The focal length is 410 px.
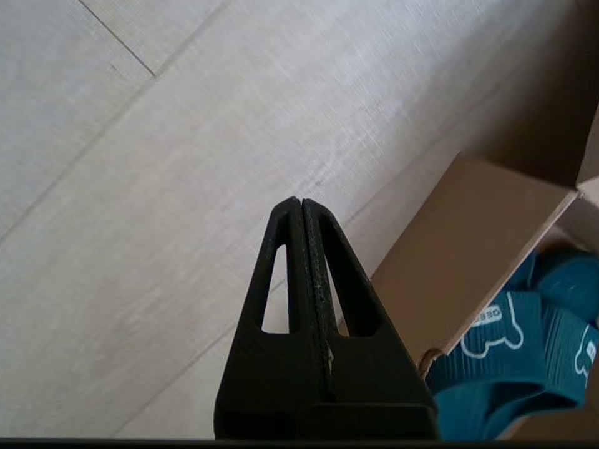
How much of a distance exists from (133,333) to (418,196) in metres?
0.309

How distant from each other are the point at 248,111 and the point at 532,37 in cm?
25.5

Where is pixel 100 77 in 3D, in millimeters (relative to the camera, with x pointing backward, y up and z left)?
(-313, 119, 160)

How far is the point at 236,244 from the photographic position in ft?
1.233

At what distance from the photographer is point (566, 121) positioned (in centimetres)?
40.9

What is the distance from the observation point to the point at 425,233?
374 millimetres

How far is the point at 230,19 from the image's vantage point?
0.320m

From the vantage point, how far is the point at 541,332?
0.378m

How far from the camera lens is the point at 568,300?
41.3cm

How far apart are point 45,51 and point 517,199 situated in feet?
1.222

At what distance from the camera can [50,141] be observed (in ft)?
1.048

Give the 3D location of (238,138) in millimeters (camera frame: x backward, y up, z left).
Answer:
(-349, 74, 54)

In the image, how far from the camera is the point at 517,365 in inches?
13.94

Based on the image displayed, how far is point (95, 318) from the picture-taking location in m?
0.374

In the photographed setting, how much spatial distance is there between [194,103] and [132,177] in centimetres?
8.3

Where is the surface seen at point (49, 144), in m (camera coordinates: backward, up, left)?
(-0.320, 0.066, 0.208)

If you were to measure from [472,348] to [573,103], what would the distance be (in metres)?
0.252

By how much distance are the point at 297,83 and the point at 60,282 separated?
279 millimetres
